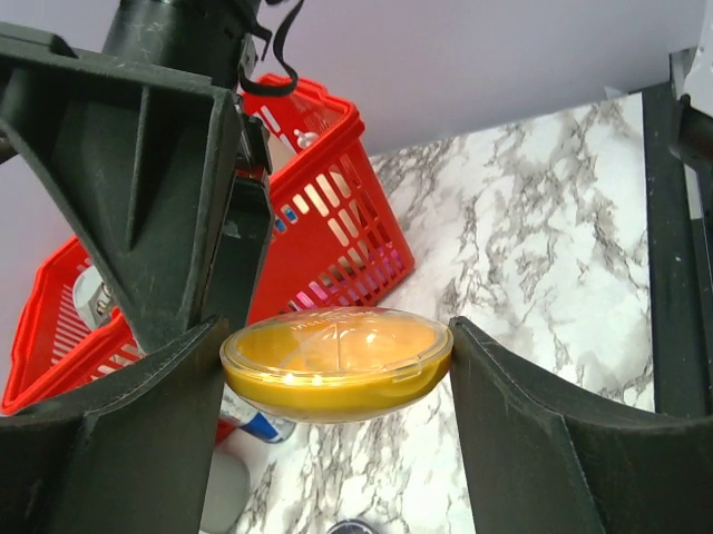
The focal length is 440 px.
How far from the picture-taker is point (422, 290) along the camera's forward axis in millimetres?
560

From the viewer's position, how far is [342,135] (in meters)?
0.415

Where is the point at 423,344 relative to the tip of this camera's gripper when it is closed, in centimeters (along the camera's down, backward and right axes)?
(0.4, 1.2, 2.7)

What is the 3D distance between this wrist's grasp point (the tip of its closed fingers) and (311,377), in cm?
4.1

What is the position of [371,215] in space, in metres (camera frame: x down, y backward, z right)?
(-0.066, -0.507, 0.014)

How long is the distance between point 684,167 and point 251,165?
50.4 centimetres

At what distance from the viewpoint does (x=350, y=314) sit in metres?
0.175

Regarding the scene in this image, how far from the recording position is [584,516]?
2.50 inches

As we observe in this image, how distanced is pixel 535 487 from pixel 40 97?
164 millimetres

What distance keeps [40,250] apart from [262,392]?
0.682 meters

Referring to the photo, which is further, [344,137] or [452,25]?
[452,25]

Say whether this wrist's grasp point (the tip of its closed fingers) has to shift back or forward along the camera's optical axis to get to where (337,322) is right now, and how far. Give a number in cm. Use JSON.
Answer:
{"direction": "forward", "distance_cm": 2.0}

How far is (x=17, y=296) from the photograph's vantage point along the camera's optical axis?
0.604 metres

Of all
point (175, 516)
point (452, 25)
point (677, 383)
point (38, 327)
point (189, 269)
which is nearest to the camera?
point (175, 516)

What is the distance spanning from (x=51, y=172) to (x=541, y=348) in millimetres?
424

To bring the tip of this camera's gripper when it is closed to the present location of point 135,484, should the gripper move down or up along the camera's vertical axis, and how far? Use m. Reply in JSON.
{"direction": "down", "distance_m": 0.022}

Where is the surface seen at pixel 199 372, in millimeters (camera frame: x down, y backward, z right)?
(26, -115, -42)

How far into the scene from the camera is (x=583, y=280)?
456 mm

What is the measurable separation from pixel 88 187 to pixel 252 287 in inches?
4.02

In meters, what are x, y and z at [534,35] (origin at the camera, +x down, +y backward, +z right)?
(-0.335, -0.609, 0.246)

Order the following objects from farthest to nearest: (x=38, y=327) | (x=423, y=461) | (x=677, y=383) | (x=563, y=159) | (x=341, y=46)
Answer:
1. (x=341, y=46)
2. (x=563, y=159)
3. (x=38, y=327)
4. (x=423, y=461)
5. (x=677, y=383)

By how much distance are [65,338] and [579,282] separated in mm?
607

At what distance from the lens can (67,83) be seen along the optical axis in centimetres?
13.1

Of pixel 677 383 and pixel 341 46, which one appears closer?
pixel 677 383

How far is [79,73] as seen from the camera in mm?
127

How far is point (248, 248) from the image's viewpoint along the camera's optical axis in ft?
0.751

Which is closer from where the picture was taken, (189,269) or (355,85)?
(189,269)
